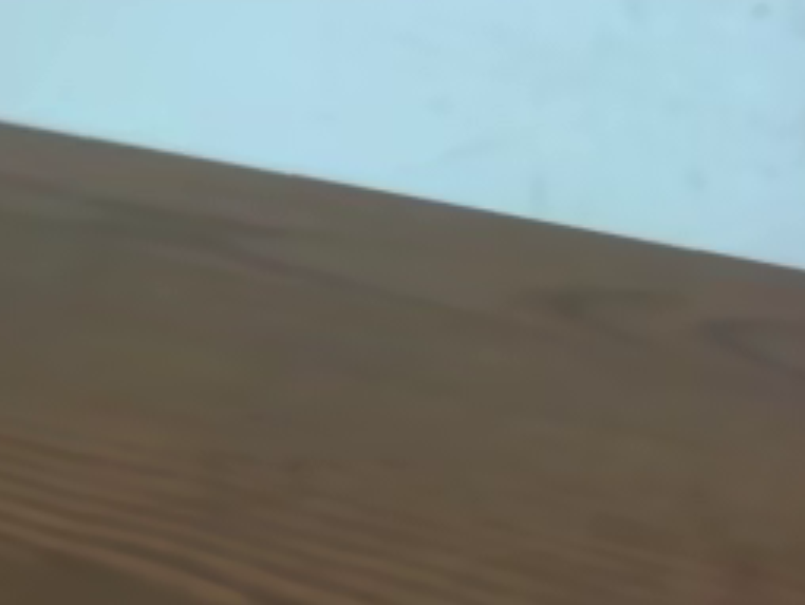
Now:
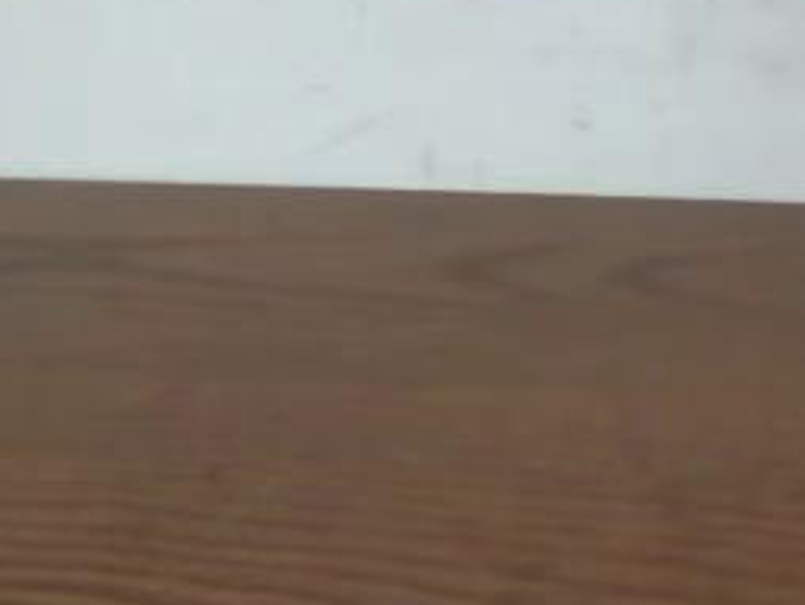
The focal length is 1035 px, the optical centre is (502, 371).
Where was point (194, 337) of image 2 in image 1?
[291, 329]
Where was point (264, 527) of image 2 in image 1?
[338, 527]
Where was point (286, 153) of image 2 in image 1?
[401, 162]
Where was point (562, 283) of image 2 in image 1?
[653, 332]
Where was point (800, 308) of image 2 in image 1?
out of view
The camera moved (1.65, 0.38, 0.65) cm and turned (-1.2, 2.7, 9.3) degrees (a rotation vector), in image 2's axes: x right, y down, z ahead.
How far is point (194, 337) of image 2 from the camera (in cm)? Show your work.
Same point in image 1: (291, 329)
Lens distortion: small
Corrected for the turn = (291, 329) rotated by (1.2, -2.7, -9.3) degrees = (234, 346)
Shift in x = 234 - 194 = 40 px
Pixels from centre = 234 - 502 = -268 px
Depth = (focal length · move right - pixels from centre · move ahead) / shift = (1035 · 1.65 - (-268) · 0.65) / 40 = (1707.75 - (-174.2)) / 40 = 1881.95 / 40 = 47.0 cm
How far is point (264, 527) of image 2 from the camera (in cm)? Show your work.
Same point in image 1: (338, 527)
Lens distortion: small
Corrected for the turn = (338, 527) rotated by (1.2, -2.7, -9.3) degrees = (314, 535)
Shift in x = 314 - 264 = 50 px
Pixels from centre = 314 - 502 = -188 px
Depth = (focal length · move right - pixels from centre · move ahead) / shift = (1035 · 1.65 - (-188) · 0.65) / 50 = (1707.75 - (-122.2)) / 50 = 1829.95 / 50 = 36.6 cm
